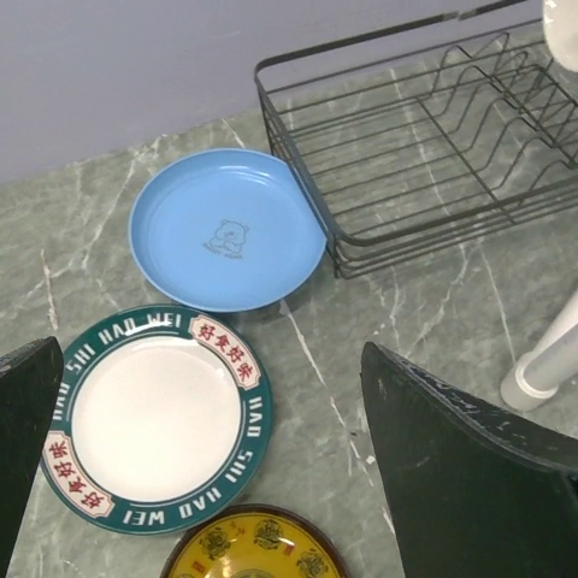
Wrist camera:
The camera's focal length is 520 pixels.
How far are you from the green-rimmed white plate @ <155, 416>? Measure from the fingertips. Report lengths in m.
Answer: Distance is 0.326 m.
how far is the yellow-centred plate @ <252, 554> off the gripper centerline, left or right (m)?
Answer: Estimate: 0.023 m right.
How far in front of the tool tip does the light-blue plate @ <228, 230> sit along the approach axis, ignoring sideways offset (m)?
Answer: Something like 0.313 m.
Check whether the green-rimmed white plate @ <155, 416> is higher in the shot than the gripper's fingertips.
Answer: No.
